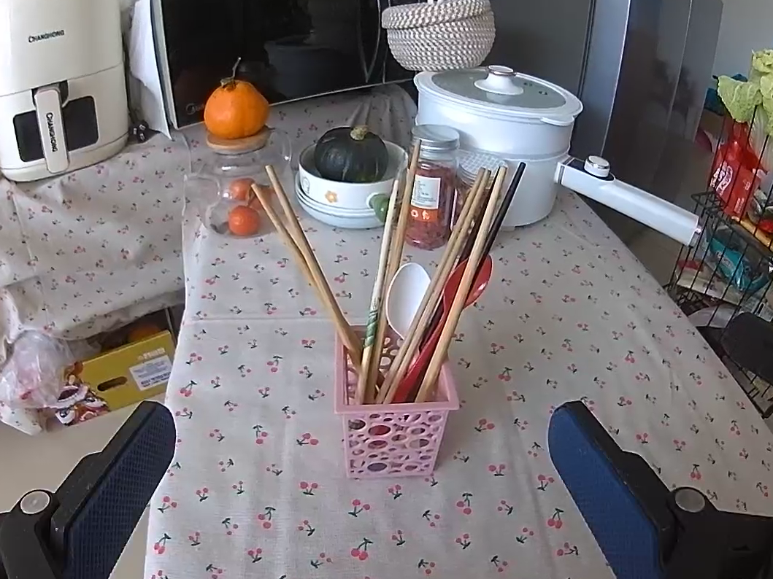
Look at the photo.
If the arm swaps the places of the squash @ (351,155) and the long handle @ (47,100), which way does the long handle travel in the image, left or right?
Answer:
right
Splitting the image down the middle, would the left piece hold less or more of the long handle than the right piece?
Answer:
more
